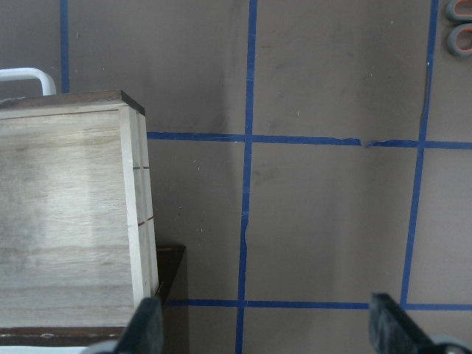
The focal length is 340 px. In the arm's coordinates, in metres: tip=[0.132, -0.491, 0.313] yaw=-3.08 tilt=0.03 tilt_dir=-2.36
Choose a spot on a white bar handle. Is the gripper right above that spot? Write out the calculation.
White bar handle: at (18, 73)
Going straight down, the gripper lands at: (242, 201)
Gap right in the image ≈ -0.210 m
Gap up in the image ≈ 0.148 m
Image right, in the arm's axes = (cos(yaw), sin(yaw)) = (cos(-3.08), sin(-3.08)) = (-0.998, -0.062)
Image up, in the arm's axes = (-sin(yaw), cos(yaw)) = (0.062, -0.998)
Move = gap right × image right + gap up × image up = -0.210 × (-0.998, -0.062) + 0.148 × (0.062, -0.998) = (0.219, -0.135) m
Target = tip + move = (0.132, -0.491) + (0.219, -0.135) = (0.351, -0.626) m
Distance to move = √(0.219² + (-0.135)²) = 0.257 m
Lined up (within 0.02 m)? 0.257 ≥ 0.02, so no
